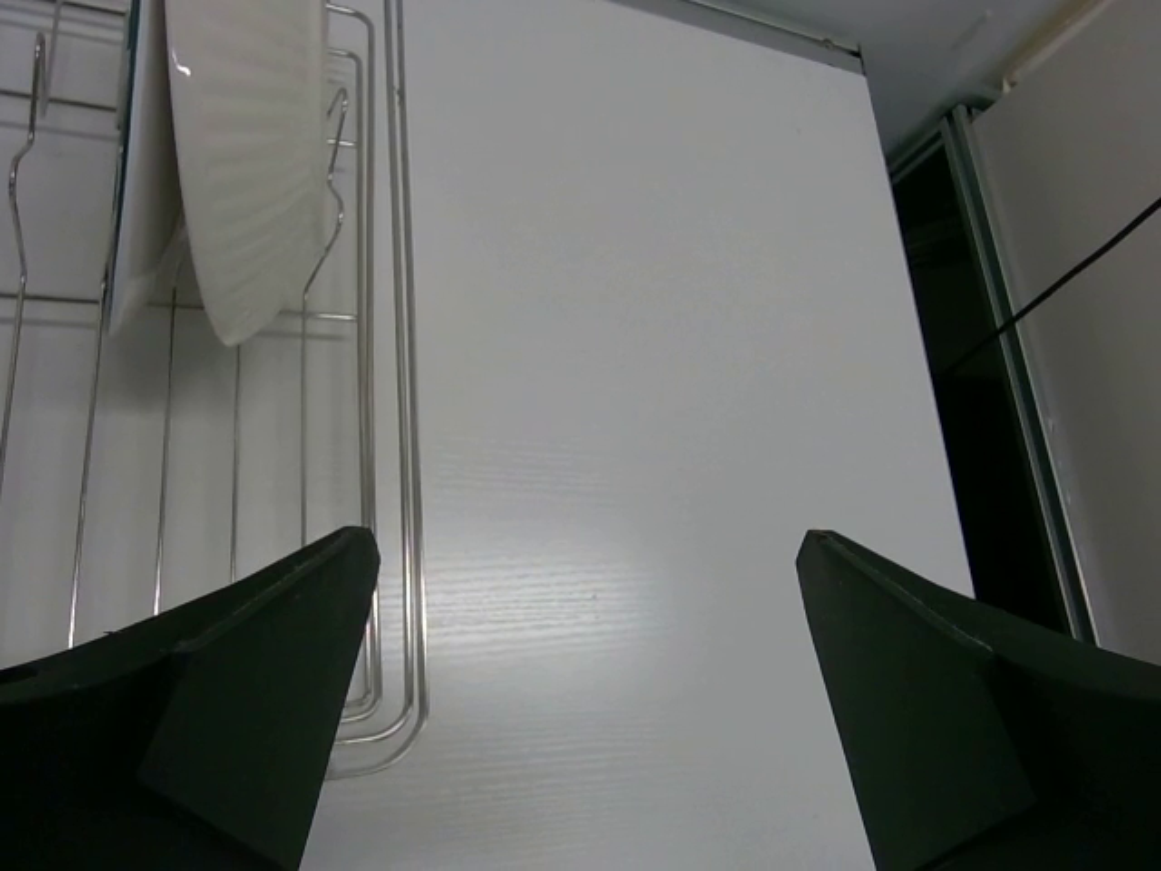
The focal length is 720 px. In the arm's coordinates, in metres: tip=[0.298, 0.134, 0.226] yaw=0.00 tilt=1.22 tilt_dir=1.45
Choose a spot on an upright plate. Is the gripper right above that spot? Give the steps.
Upright plate: pixel (245, 164)
Going straight down, the gripper lands at: (437, 637)
Gap right in the image ≈ -0.091 m
Gap up in the image ≈ 0.134 m
Image right, in the arm's axes = (cos(yaw), sin(yaw)) = (cos(0.00), sin(0.00)) = (1.000, 0.000)
Image up, in the arm's axes = (-sin(yaw), cos(yaw)) = (0.000, 1.000)
Move = gap right · image right + gap up · image up = -0.091 · (1.000, 0.000) + 0.134 · (0.000, 1.000) = (-0.091, 0.134) m
New position = tip + move = (0.298, 0.134) + (-0.091, 0.134) = (0.207, 0.268) m
Length of the move = √((-0.091)² + 0.134²) = 0.162 m
Lined up (within 0.02 m)? 0.162 ≥ 0.02, so no
